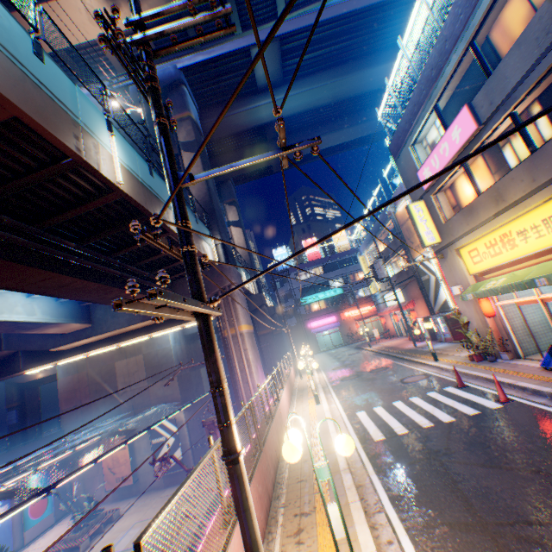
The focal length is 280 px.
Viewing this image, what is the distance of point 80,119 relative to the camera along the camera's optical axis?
7520 mm

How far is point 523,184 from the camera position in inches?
353

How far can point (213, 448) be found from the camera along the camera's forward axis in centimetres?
410

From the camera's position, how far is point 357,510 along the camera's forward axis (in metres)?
5.38

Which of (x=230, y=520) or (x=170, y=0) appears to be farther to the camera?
(x=170, y=0)

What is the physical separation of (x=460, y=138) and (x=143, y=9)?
59.6 ft

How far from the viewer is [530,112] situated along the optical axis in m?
8.71

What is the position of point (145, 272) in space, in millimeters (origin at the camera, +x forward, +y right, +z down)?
(14953, -7079, -164)

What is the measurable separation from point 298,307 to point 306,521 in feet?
144

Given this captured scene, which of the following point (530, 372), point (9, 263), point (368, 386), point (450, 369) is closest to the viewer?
point (9, 263)

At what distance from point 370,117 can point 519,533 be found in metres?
35.8

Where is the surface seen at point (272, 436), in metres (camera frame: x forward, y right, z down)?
(8.62, -0.09, 5.02)

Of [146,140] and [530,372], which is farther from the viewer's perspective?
[146,140]

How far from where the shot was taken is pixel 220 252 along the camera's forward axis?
1873 cm

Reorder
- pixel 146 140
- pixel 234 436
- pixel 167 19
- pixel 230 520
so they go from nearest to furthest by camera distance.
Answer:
pixel 234 436
pixel 230 520
pixel 146 140
pixel 167 19

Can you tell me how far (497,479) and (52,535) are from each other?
105 feet

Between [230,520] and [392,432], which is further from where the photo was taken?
[392,432]

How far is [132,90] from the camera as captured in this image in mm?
21578

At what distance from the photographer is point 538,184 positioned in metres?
8.49

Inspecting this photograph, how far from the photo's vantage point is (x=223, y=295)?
3.20 m

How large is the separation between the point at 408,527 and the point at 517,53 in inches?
481

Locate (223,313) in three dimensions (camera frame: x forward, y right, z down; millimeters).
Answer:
(17672, -3341, 2402)

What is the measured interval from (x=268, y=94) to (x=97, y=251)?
2190cm
